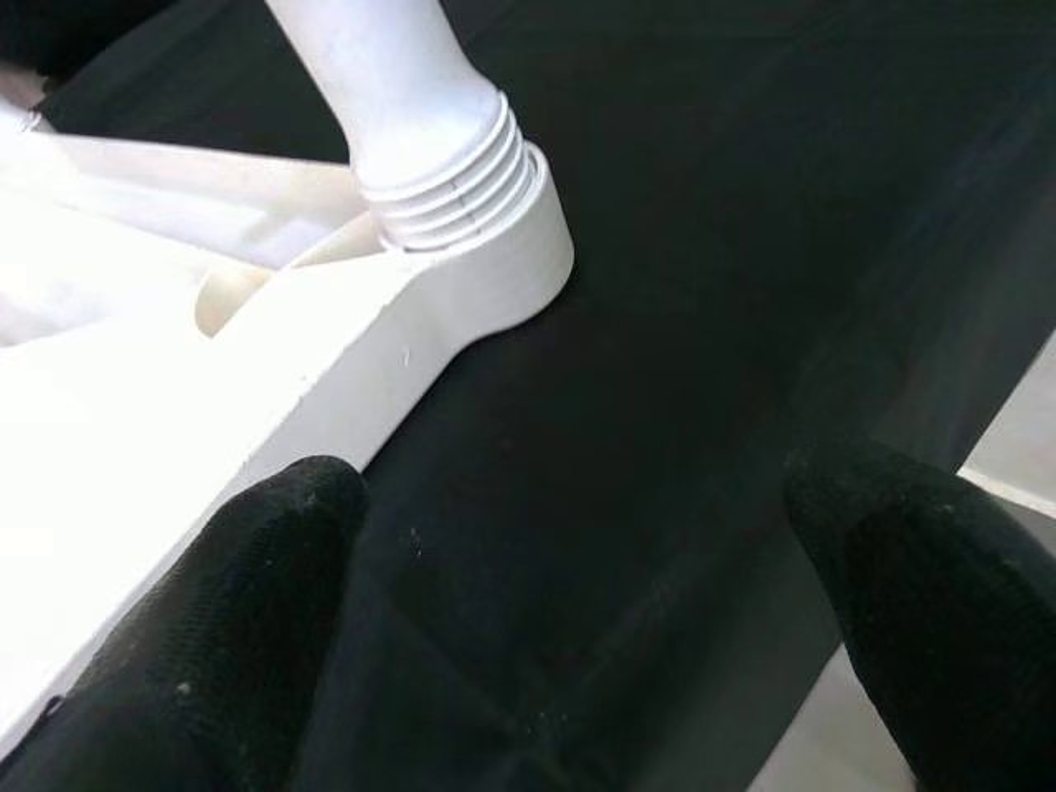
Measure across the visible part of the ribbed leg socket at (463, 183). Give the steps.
Real span ~ 5.2 cm
Edges: (383, 238), (524, 143)
Span in the image = sqrt((524 - 383)**2 + (238 - 143)**2) = 170 px
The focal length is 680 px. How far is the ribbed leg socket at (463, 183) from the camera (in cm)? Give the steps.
Distance from the camera = focal length * real span / span in the image = 680 * 5.2 / 170 = 20.8 cm
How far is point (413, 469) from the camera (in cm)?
22.3
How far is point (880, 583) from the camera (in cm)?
7.6
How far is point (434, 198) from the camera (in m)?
0.19
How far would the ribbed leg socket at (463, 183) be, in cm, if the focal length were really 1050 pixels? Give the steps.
Distance from the camera = focal length * real span / span in the image = 1050 * 5.2 / 170 = 32.1 cm
